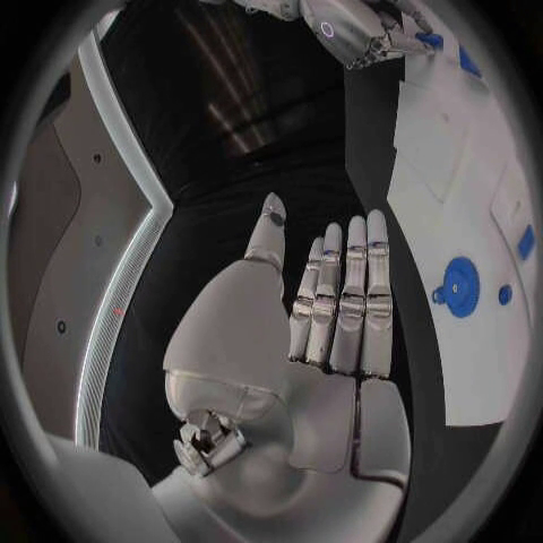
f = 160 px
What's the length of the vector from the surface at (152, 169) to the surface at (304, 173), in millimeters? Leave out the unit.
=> 1492
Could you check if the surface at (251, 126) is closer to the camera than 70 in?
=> yes
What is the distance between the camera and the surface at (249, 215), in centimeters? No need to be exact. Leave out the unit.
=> 105
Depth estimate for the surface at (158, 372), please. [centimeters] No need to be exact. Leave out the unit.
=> 79
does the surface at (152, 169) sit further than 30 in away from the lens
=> yes
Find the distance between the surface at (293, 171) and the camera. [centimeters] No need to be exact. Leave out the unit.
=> 111
